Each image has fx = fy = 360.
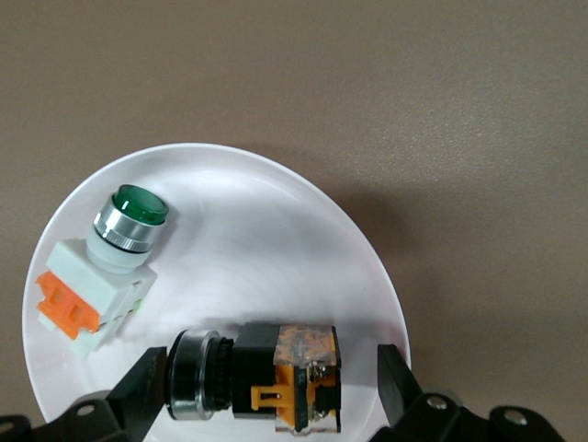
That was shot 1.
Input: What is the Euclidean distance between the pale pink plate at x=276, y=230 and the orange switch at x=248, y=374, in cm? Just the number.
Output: 6.2
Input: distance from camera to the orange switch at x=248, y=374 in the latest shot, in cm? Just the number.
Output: 13.6
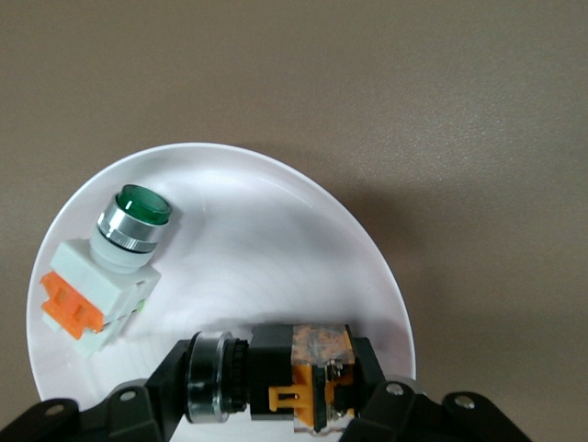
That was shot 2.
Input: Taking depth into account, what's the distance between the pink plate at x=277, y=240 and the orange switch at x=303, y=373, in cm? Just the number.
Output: 6.0
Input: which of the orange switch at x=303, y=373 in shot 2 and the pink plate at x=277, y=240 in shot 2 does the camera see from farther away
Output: pink plate
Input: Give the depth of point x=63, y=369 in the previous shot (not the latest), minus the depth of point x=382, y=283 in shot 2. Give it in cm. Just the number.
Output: 3.5
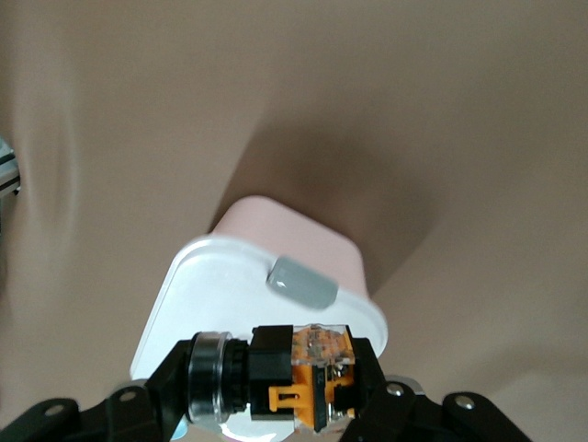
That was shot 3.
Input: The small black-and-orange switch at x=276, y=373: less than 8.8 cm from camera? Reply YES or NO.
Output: NO
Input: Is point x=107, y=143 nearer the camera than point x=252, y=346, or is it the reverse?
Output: point x=252, y=346
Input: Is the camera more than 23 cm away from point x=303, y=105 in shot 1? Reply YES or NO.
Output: NO
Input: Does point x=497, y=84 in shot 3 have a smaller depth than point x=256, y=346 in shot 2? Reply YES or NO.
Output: NO
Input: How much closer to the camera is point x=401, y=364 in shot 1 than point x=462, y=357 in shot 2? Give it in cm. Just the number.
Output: 2.8
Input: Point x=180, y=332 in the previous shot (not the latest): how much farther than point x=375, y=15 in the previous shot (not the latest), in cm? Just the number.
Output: 3.2
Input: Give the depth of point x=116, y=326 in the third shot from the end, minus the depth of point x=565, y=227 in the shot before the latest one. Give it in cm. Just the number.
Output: 3.2
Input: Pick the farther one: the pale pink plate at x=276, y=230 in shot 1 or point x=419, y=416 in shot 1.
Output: pale pink plate at x=276, y=230 in shot 1
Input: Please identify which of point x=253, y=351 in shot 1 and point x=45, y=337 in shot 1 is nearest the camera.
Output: point x=253, y=351 in shot 1
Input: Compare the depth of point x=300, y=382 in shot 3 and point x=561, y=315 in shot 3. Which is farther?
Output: point x=561, y=315 in shot 3
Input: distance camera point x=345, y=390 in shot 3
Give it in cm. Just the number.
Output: 13.5
